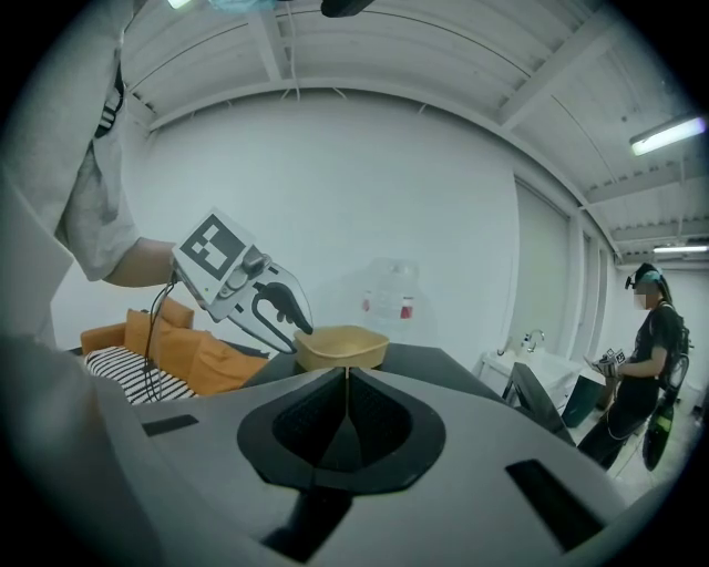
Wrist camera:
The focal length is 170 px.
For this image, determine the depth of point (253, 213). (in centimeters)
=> Its depth is about 87.2 cm.
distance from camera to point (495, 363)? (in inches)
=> Maybe 35.4 in.
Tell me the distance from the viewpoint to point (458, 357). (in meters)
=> Maybe 1.014 m.
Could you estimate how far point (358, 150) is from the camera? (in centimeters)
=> It's roughly 90.5 cm from the lens.
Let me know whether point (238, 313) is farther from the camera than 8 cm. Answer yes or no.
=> Yes.
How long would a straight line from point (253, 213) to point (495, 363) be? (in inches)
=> Approximately 74.0 in.
